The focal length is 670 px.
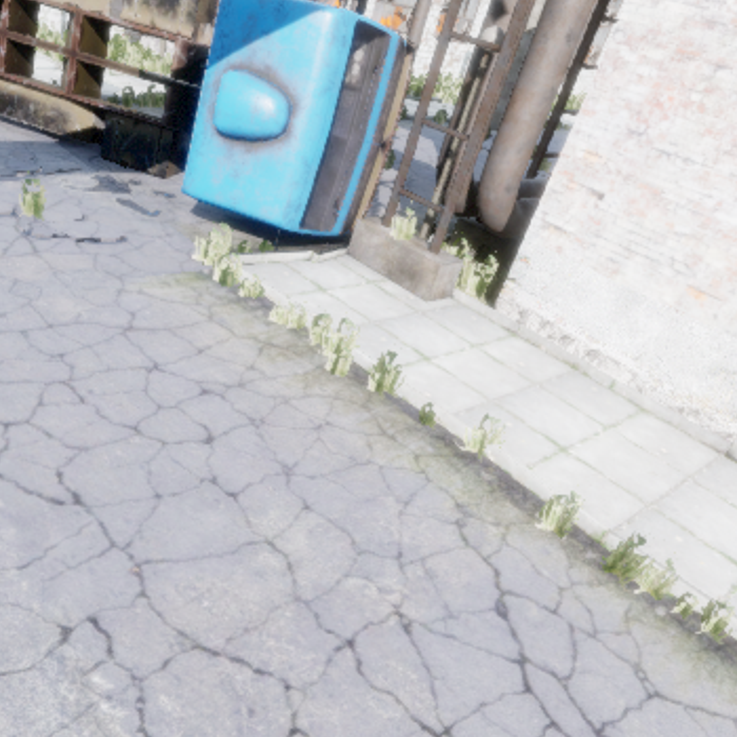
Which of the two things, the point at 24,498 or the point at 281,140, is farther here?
the point at 281,140

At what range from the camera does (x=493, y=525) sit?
20.4ft

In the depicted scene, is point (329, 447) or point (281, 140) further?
point (281, 140)

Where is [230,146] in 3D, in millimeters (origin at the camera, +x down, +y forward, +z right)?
(-3082, 9621, -1998)

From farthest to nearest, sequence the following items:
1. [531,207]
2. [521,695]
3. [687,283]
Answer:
[531,207] > [687,283] > [521,695]

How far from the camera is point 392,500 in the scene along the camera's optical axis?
6099 millimetres

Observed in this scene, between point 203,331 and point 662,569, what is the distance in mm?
5224

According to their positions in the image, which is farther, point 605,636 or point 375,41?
point 375,41

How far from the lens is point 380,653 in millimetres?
4569

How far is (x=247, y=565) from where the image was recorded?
4.89m

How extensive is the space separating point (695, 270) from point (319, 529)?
5.87 m

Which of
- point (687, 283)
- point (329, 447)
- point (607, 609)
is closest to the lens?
point (607, 609)

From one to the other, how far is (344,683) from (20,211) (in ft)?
26.8

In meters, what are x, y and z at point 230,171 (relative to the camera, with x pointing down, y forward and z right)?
(-2.77, 9.71, -2.02)

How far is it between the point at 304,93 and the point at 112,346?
4.51 metres

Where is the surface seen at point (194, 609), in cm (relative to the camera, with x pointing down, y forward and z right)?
(167, 438, -120)

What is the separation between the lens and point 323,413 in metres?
7.01

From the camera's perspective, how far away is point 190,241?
33.1 feet

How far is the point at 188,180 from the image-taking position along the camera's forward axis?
9.89 m

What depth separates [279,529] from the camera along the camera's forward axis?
5.32 metres

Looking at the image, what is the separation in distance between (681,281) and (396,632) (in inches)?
241

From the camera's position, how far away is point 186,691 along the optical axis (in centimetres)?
384

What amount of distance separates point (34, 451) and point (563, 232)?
292 inches
